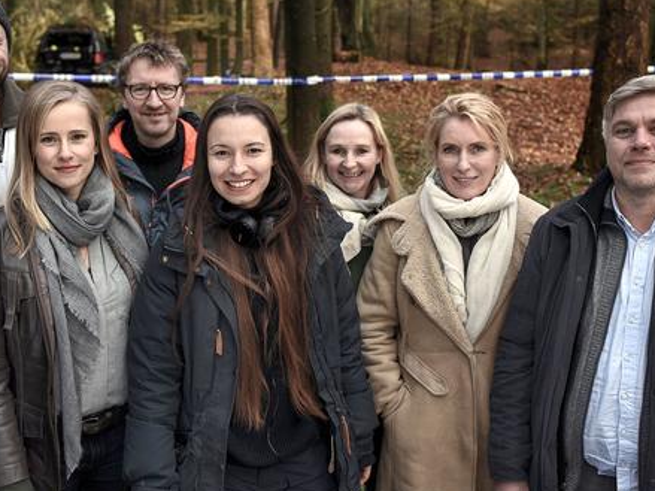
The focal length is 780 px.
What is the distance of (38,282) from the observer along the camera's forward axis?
106 inches

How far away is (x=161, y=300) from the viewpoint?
9.02ft

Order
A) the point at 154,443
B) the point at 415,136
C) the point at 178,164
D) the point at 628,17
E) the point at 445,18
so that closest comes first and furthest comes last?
the point at 154,443 → the point at 178,164 → the point at 628,17 → the point at 415,136 → the point at 445,18

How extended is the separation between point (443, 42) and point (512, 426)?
3160 centimetres

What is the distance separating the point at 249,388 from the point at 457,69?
2627 centimetres

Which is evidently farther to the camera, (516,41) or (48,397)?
(516,41)

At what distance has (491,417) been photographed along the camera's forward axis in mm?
2970

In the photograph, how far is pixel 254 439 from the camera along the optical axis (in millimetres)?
2825

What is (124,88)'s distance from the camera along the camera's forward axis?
13.1 ft

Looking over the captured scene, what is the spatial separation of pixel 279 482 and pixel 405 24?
40050mm

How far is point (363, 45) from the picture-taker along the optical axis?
86.6 feet

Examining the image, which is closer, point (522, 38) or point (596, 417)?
point (596, 417)

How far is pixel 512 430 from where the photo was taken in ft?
9.55

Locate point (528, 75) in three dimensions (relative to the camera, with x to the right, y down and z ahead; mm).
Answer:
(3002, -2537, 11792)

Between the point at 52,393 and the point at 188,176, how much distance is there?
39.2 inches

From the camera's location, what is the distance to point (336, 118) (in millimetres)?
3770

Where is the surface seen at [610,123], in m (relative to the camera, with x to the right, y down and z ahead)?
(0.98, -0.42, 2.75)

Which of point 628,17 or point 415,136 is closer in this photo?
point 628,17

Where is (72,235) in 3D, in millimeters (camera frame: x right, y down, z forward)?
(-921, -38, 2798)

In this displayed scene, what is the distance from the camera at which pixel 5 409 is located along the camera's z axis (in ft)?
9.01

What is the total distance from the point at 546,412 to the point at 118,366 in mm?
1579

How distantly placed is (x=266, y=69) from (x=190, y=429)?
16.8 meters

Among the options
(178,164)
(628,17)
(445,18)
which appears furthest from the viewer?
(445,18)
